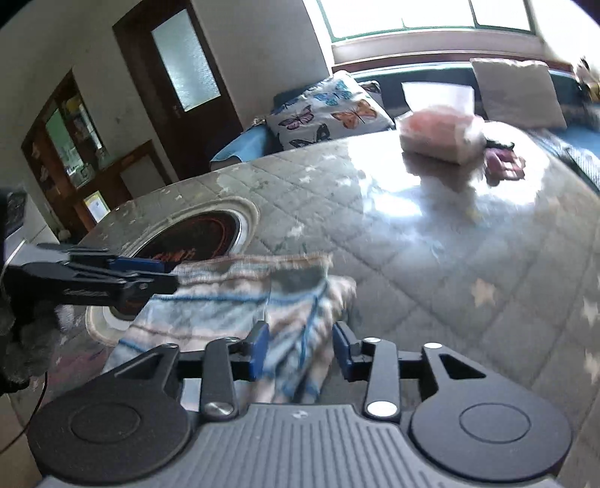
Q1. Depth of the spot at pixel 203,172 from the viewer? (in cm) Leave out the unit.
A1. 254.8

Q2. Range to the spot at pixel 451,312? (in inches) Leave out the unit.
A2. 6.9

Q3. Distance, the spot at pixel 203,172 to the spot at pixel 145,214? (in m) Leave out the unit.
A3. 2.166

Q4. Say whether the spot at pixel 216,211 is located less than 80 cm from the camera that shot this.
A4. Yes.

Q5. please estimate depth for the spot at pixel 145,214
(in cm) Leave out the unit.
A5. 60.1

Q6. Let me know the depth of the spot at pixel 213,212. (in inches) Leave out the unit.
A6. 17.7

